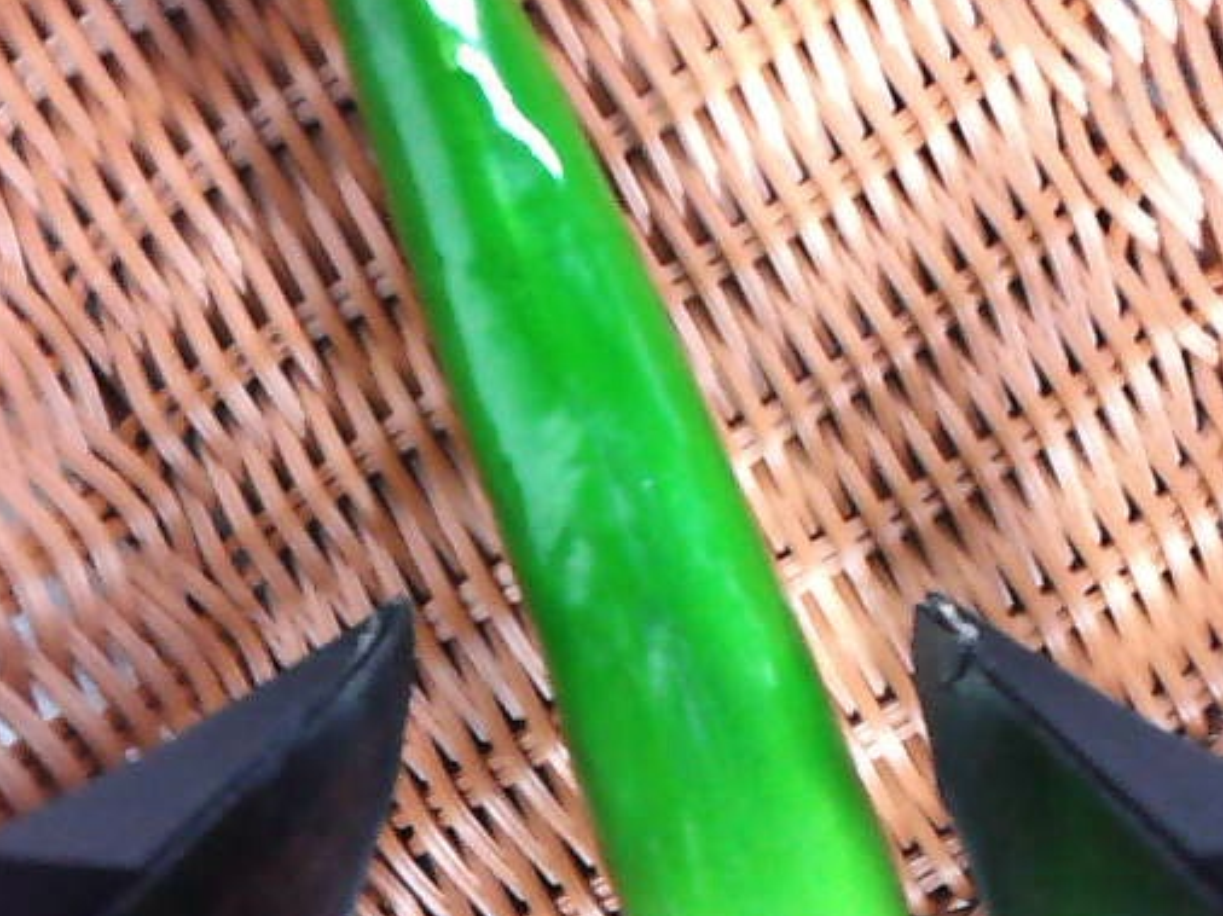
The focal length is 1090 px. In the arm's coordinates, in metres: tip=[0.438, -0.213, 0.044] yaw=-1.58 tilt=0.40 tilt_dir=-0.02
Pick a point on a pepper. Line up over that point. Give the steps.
Pepper: at (748, 856)
Spot straight below the gripper: (665, 634)
Error right in the picture ≈ 0.008 m
Error up in the picture ≈ -0.024 m
Picture right, in the arm's axes = (cos(yaw), sin(yaw)) = (cos(-1.58), sin(-1.58)) = (-0.009, -1.000)
Picture up, in the arm's axes = (-sin(yaw), cos(yaw)) = (1.000, -0.009)
Move = error right × picture right + error up × picture up = 0.008 × (-0.009, -1.000) + (-0.024) × (1.000, -0.009) = (-0.024, -0.008) m
New position = tip + move = (0.438, -0.213) + (-0.024, -0.008) = (0.414, -0.221) m
Length of the move = √((-0.024)² + (-0.008)²) = 0.025 m
Lined up before moving (within 0.02 m)? 0.025 ≥ 0.02, so no
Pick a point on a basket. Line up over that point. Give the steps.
Basket: at (1026, 211)
Spot straight below the gripper: (665, 634)
Error right in the picture ≈ 0.051 m
Error up in the picture ≈ 0.056 m
Picture right, in the arm's axes = (cos(yaw), sin(yaw)) = (cos(-1.58), sin(-1.58)) = (-0.009, -1.000)
Picture up, in the arm's axes = (-sin(yaw), cos(yaw)) = (1.000, -0.009)
Move = error right × picture right + error up × picture up = 0.051 × (-0.009, -1.000) + 0.056 × (1.000, -0.009) = (0.056, -0.052) m
New position = tip + move = (0.438, -0.213) + (0.056, -0.052) = (0.494, -0.265) m
Length of the move = √(0.056² + (-0.052)²) = 0.076 m
Lined up before moving (within 0.02 m)? 0.076 ≥ 0.02, so no
